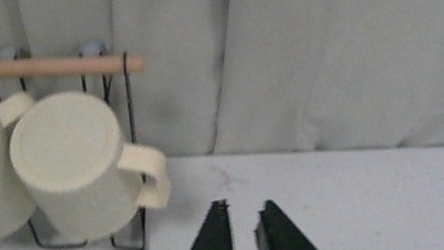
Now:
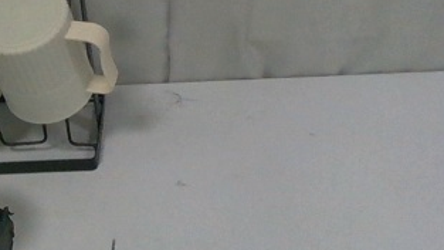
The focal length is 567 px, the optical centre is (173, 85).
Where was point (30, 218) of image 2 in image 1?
out of view
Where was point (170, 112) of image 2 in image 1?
[219, 198]
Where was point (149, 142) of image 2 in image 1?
hidden
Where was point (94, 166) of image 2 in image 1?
out of view
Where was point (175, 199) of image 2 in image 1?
out of view
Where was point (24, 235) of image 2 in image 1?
out of view
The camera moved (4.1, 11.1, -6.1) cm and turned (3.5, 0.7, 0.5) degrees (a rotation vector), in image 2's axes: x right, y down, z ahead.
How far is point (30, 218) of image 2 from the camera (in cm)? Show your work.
Match in image 1: out of view, so can't triangulate
Depth: about 46.5 cm
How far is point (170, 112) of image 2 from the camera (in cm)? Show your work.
Match in image 1: (219, 198)
Lens distortion: small
Without the rotation = (219, 198) rotated by (-3.5, -0.7, -0.5) degrees = (214, 234)
Shift in y = 234 - 112 = 122 px
Pixels from centre = 234 - 85 = 149 px
Depth = (focal length * move down - pixels from centre * move ahead) / shift = (567 * 11.1 - 149 * (-6.1)) / 122 = (6293.7 - (-908.9)) / 122 = 7202.6 / 122 = 59.0 cm
